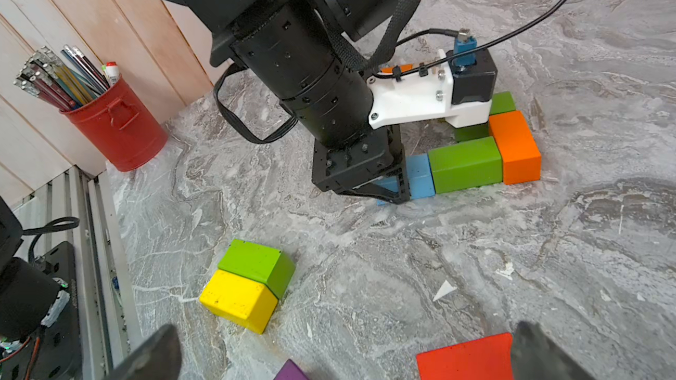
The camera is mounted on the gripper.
In order to align with the red block at x=467, y=378, should the arm translate left or right?
a: right
b: left
-> a
Estimate the camera's range to the red block at x=467, y=378.
a: 5 centimetres
b: 10 centimetres
c: 20 centimetres
d: 42 centimetres
-> c
Do the fingers need to come up or go down in the wrist cam's view to aim at the red block at x=467, y=378?
a: up
b: down
-> b
